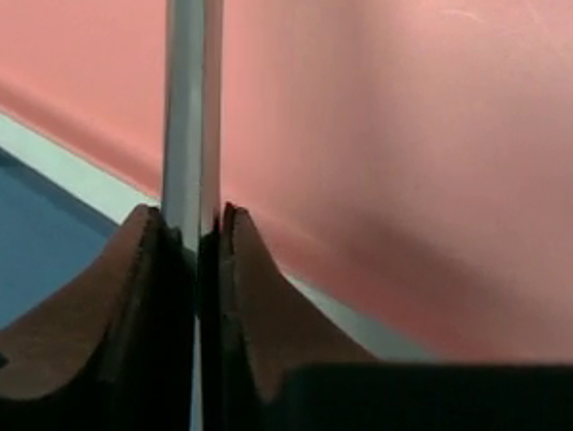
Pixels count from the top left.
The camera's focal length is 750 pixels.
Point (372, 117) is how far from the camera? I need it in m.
0.217 m
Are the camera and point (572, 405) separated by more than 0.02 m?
yep
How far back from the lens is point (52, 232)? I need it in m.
0.260 m
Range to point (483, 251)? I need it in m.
0.212 m
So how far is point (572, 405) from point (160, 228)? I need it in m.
0.100 m
